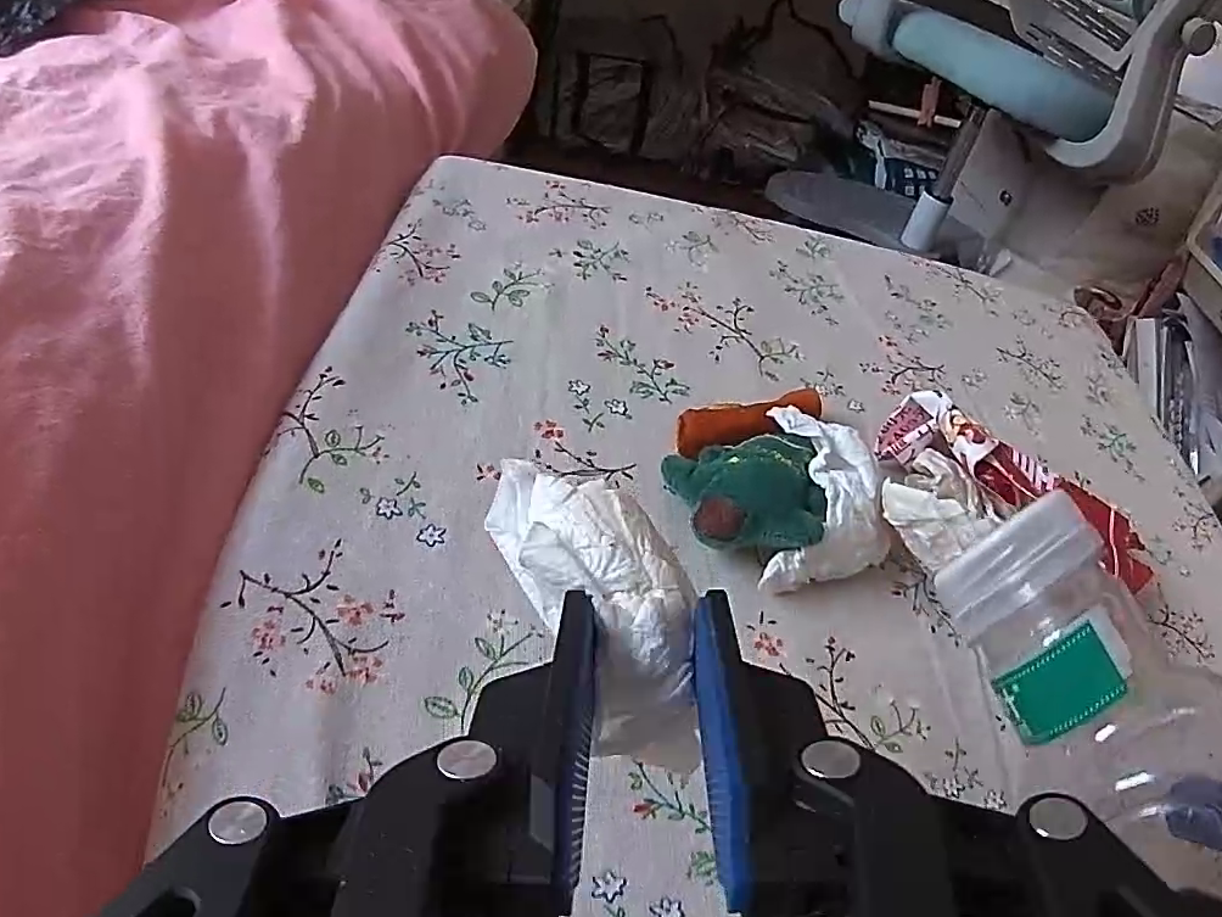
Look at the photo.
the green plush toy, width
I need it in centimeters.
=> 5 cm
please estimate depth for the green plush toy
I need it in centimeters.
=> 25 cm
